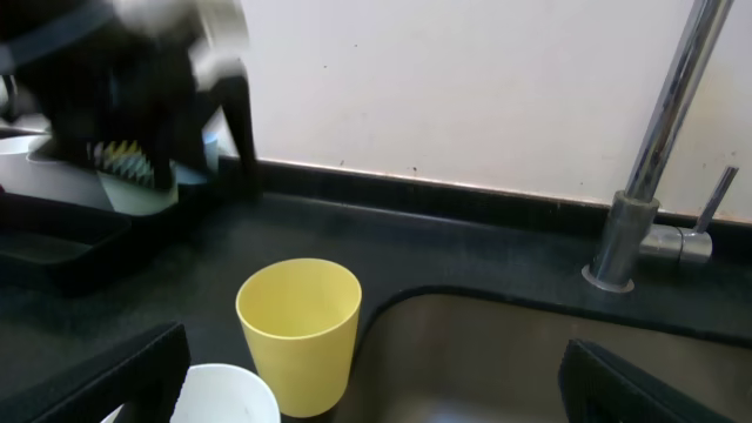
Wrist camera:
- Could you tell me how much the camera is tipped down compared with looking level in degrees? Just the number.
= 28
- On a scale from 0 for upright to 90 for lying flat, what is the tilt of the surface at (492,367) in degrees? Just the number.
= 88
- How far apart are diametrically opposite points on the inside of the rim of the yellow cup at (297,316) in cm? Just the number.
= 7
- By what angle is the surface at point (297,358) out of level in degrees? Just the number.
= 86
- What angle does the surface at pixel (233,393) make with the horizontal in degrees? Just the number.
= 76
